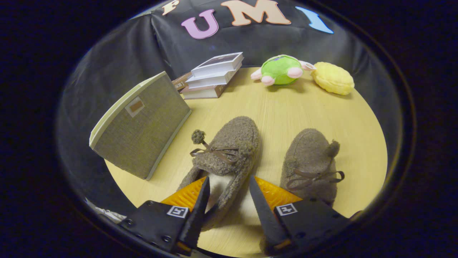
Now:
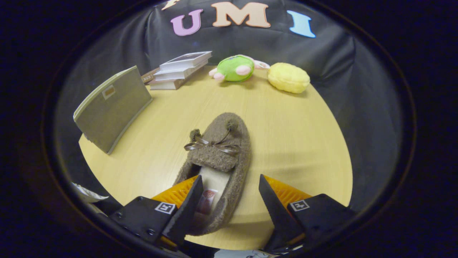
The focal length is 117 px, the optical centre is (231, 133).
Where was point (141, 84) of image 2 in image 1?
[176, 93]
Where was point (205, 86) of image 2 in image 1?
[252, 91]
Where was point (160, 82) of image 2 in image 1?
[195, 89]
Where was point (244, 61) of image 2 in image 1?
[292, 62]
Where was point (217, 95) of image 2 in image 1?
[272, 102]
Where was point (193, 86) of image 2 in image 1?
[238, 93]
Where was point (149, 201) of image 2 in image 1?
on the gripper
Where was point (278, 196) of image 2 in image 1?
on the gripper
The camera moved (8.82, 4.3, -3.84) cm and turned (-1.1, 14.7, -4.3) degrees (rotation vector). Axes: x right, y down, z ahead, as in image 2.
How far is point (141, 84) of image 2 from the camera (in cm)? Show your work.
In image 1: (176, 93)
Lens distortion: too large to triangulate
Depth ≈ 27.8 cm
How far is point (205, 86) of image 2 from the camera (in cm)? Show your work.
In image 1: (252, 91)
Lens distortion: too large to triangulate
Depth ≈ 40.9 cm
